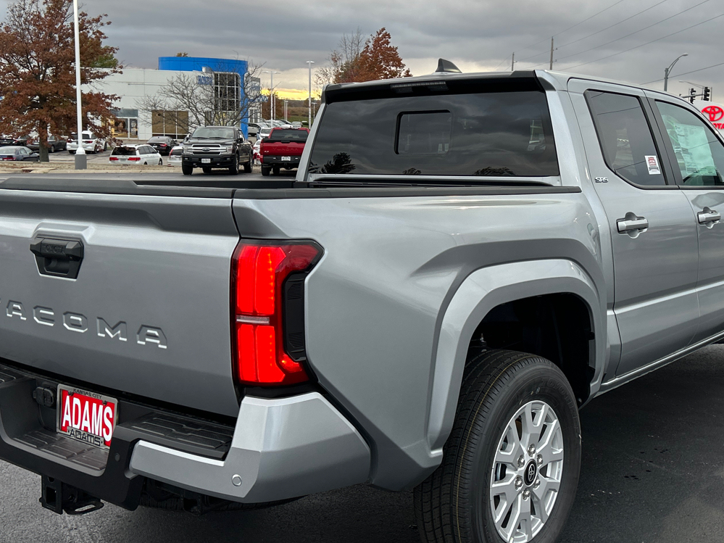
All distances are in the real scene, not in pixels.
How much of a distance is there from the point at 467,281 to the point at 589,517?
4.79ft

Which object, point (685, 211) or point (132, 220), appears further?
point (685, 211)

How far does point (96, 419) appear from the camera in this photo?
8.58 ft

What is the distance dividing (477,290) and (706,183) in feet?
7.78

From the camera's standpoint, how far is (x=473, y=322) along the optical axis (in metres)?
2.54

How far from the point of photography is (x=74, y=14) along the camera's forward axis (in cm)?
3686

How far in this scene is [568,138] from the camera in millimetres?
3371

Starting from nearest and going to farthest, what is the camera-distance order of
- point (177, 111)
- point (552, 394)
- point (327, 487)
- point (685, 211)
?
point (327, 487) < point (552, 394) < point (685, 211) < point (177, 111)

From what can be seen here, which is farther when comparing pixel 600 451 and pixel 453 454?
pixel 600 451

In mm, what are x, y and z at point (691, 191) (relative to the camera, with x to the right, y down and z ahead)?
(1727, -420, 4004)

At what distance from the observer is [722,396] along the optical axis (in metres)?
5.01

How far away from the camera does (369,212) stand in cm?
231

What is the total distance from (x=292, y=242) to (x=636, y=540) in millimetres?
2036

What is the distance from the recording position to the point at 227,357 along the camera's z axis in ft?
7.15

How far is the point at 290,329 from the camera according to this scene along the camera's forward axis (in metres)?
2.13

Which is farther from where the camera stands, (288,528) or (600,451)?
(600,451)

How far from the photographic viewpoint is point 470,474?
2592mm

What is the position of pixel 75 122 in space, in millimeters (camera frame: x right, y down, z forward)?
(-14346, -7569, 41195)

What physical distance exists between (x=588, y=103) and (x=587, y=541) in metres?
1.90

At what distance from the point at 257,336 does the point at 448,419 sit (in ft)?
2.40

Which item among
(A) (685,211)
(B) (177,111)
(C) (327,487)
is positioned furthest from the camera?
(B) (177,111)

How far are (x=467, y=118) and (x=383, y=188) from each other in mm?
1422

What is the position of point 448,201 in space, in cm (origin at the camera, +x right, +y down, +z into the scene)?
(28, -23, 258)
